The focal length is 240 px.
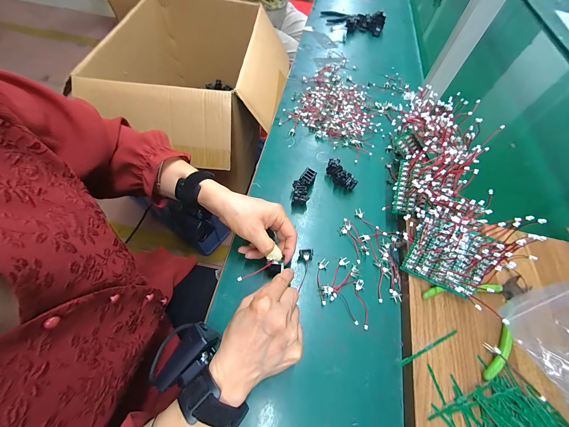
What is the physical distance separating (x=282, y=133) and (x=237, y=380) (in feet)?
1.40

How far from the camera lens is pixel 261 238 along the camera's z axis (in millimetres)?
304

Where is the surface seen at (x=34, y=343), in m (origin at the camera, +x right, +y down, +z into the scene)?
(-0.186, 0.097, 0.181)

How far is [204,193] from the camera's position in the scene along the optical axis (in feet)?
1.06

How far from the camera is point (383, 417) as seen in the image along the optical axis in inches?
10.83

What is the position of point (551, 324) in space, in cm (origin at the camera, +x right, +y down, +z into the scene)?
(33.7, 14.0, 30.6)

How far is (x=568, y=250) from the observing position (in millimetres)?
366

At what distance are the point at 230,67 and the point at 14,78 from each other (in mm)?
823

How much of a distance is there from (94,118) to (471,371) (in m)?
0.52

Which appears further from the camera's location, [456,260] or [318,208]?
[318,208]

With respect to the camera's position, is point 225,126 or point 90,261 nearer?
point 90,261

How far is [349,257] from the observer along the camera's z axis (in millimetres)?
367

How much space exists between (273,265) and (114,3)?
2607mm

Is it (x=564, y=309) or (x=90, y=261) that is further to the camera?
(x=564, y=309)

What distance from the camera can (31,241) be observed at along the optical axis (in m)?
0.17

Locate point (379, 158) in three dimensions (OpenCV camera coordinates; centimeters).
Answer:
(18.9, -11.0, 48.2)

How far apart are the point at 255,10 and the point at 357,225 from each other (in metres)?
0.82

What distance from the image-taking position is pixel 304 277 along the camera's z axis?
1.160 feet

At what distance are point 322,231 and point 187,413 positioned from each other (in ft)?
0.90

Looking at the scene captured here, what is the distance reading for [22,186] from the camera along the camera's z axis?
0.20 metres

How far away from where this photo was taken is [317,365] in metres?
0.30

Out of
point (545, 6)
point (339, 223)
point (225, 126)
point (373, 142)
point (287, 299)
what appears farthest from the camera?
point (545, 6)

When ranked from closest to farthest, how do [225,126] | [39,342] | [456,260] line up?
[39,342], [456,260], [225,126]
